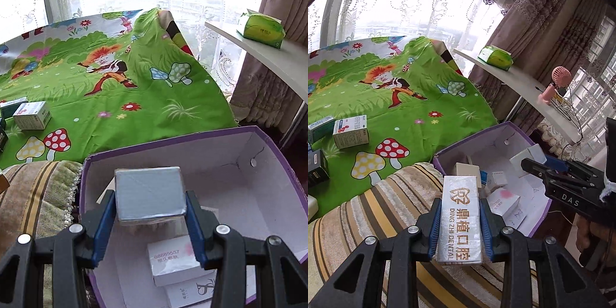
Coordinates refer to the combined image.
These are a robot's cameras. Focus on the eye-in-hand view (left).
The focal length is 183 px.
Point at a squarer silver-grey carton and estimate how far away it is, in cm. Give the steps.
Location: (150, 195)
Edges: (115, 198), (185, 194)
Size in pixels = √((185 − 115)² + (198 − 194)²) = 70 px
Physical size ≈ 4.3 cm
Distance = focal length × physical size ÷ size in pixels = 183 × 4.3 ÷ 70 = 11.2 cm
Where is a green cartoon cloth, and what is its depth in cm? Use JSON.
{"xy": [95, 111], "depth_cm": 33.2}
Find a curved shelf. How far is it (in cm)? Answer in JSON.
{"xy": [295, 63], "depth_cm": 32.9}
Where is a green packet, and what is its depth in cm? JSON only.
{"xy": [261, 29], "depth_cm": 36.8}
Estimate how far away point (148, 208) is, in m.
0.105
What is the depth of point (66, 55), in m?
0.519
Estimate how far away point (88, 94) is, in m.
0.372
